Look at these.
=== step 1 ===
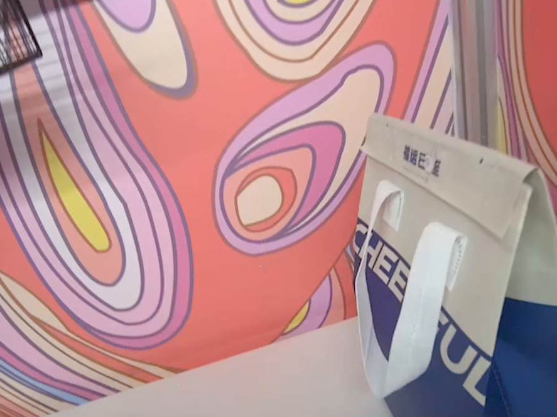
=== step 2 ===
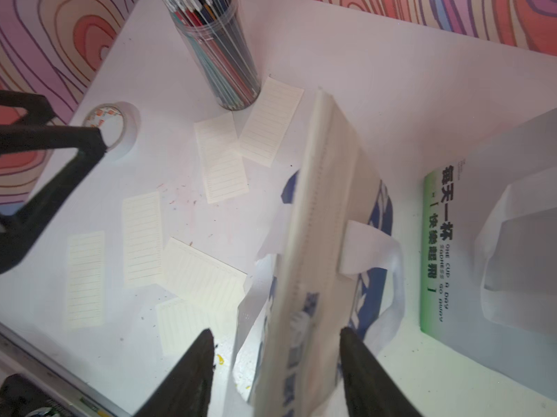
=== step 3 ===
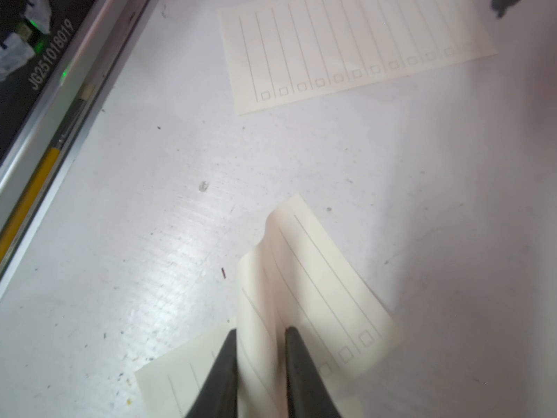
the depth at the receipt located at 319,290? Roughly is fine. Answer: 11 cm
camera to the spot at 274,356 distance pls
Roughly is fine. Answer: 8 cm
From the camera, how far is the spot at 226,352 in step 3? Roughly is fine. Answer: 8 cm
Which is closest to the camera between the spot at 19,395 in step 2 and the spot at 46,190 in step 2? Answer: The spot at 46,190 in step 2
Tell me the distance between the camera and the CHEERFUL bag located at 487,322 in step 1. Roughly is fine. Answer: 21 cm
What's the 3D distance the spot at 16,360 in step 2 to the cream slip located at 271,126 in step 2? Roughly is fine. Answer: 54 cm
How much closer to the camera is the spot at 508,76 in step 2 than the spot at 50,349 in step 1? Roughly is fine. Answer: 18 cm
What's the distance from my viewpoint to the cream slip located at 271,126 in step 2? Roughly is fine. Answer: 40 cm
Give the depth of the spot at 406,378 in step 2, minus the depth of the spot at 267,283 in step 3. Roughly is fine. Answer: 21 cm
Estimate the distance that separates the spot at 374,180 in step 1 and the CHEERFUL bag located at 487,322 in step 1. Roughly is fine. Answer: 17 cm
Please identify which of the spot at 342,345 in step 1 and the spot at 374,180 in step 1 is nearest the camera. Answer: The spot at 374,180 in step 1
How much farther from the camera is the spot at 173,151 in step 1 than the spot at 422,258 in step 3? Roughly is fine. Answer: 38 cm
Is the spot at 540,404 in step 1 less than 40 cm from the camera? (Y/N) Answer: Y
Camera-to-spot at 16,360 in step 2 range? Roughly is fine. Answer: 37 cm
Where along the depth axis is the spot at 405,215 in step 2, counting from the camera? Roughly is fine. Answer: 34 cm
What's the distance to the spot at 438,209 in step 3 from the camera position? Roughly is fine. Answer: 11 cm
